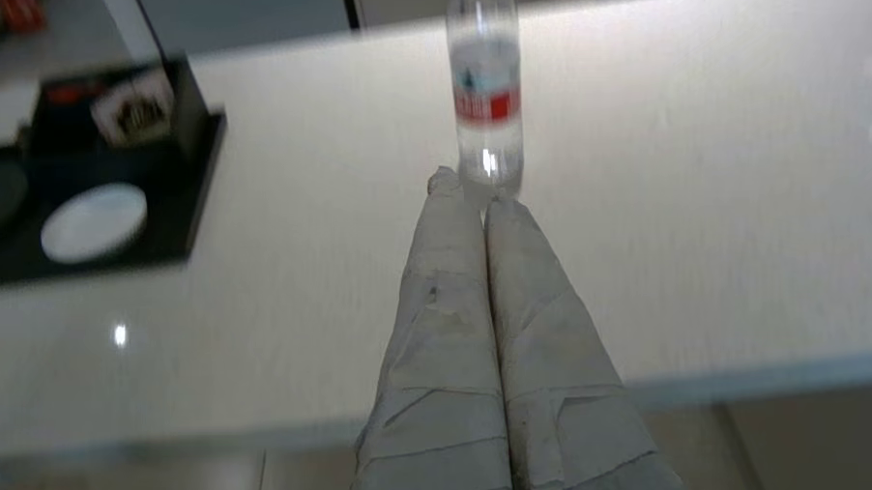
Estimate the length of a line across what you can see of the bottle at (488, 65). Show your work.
Real size ≈ 5.9 cm
Opposite edges: (450, 68), (519, 64)
Size in the image = √((519 − 450)² + (68 − 64)²) = 69 px
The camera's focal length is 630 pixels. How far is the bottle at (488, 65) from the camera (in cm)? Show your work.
Distance = focal length × real size / size in the image = 630 × 5.9 / 69 = 53.9 cm
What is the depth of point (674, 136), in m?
0.615
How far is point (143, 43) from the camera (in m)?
1.886
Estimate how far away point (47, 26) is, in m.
2.949
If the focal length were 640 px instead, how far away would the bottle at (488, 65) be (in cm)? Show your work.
Distance = focal length × real size / size in the image = 640 × 5.9 / 69 = 54.7 cm
